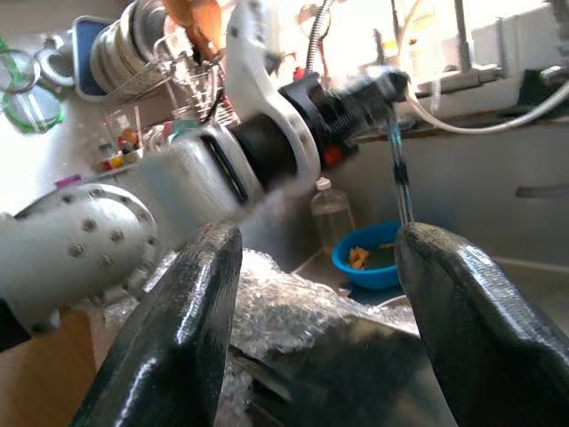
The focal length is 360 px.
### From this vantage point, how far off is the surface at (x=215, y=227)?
0.091 m

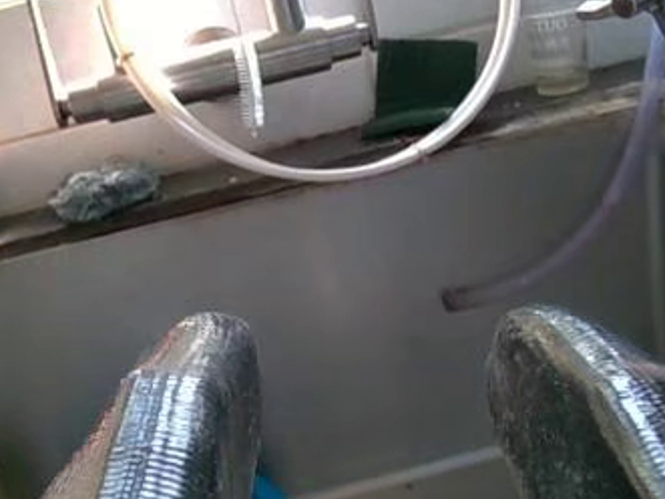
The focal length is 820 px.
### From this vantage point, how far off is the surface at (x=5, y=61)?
0.491 m

